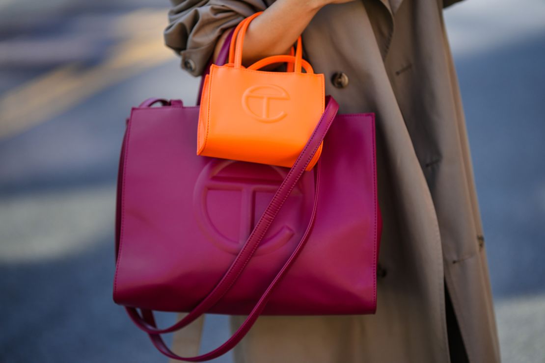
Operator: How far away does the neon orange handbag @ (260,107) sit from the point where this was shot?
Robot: 3.9 ft.
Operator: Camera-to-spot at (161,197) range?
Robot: 4.1 ft.
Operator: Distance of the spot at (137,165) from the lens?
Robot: 4.2 ft.
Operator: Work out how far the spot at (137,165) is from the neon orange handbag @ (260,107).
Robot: 0.7 ft.
